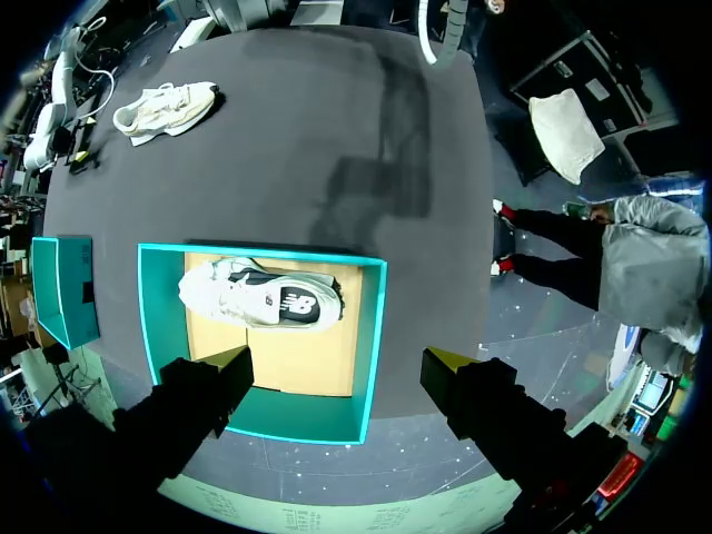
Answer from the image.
<question>How far is the spot at [328, 116] to the spot at [247, 195] in centimetres? Answer in a sentence.</question>
<answer>The spot at [328, 116] and the spot at [247, 195] are 22.2 centimetres apart.</answer>
<question>Give me the range from the camera to the spot at [408, 256]. Use centimetres. Answer in a sentence.</question>
<answer>The camera is separated from the spot at [408, 256] by 42.9 centimetres.</answer>
<question>How far is the spot at [488, 97] from where the picture was taken in centimetres? Answer in a sentence.</question>
<answer>In camera coordinates, the spot at [488, 97] has a depth of 114.0 centimetres.</answer>
